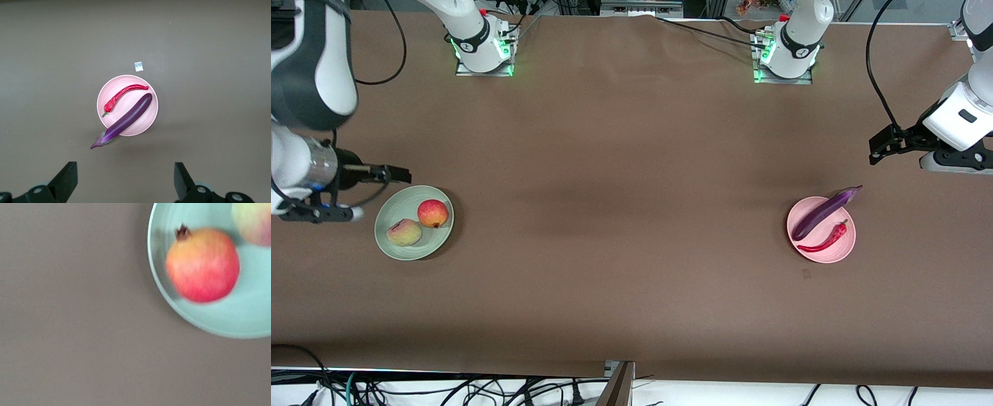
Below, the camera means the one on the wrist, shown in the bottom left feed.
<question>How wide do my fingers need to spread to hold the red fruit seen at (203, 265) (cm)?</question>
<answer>7.5 cm</answer>
